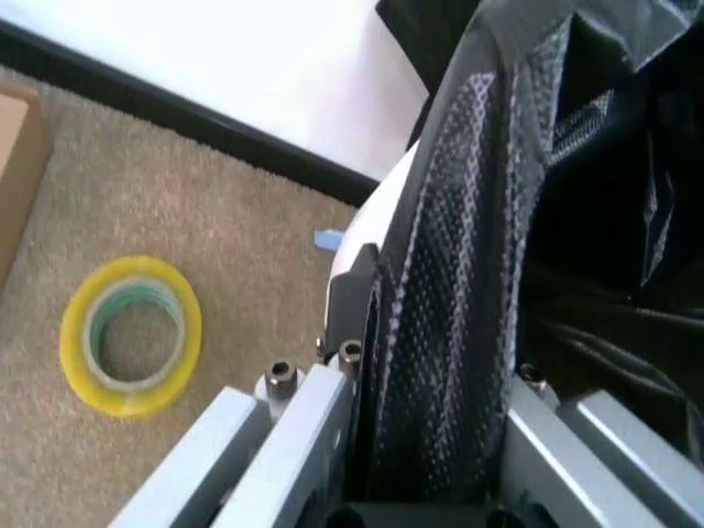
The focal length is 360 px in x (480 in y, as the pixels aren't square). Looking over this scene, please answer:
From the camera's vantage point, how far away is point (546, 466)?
0.065m

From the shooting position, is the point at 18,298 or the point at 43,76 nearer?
the point at 18,298

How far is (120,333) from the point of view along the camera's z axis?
14.77 inches

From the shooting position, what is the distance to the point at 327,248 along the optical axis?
51.0 cm

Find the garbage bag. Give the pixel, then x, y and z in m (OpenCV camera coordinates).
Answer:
(463, 274), at (0.024, 0.001, 0.076)

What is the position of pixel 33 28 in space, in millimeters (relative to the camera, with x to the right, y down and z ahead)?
(-341, -191, 376)

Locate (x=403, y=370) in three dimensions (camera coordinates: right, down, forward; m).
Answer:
(0.011, 0.017, 0.079)

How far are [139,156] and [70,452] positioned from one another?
25.7cm

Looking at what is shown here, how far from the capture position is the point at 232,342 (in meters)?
0.422

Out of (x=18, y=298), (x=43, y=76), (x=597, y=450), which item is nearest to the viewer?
(x=597, y=450)

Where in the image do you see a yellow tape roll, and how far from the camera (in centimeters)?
(132, 334), 38.0 centimeters

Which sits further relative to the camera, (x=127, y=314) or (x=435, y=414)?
(x=127, y=314)

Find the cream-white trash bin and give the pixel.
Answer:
(377, 216)

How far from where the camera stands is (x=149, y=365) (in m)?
0.379

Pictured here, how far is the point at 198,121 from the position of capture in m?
0.451

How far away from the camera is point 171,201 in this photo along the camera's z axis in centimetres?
43.8

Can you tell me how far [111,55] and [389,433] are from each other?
466 mm

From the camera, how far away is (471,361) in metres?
0.076

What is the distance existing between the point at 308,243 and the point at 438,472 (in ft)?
1.421

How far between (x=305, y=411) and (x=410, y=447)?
0.025 m
